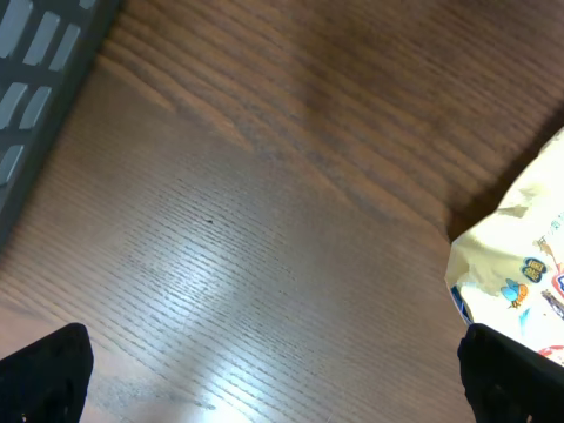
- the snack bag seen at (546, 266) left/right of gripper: right
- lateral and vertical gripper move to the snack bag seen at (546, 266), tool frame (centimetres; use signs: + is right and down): (16.0, 5.2)
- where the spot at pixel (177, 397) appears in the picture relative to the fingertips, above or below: below
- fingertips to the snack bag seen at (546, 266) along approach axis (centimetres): 11.2
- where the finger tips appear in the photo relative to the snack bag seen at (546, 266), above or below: below
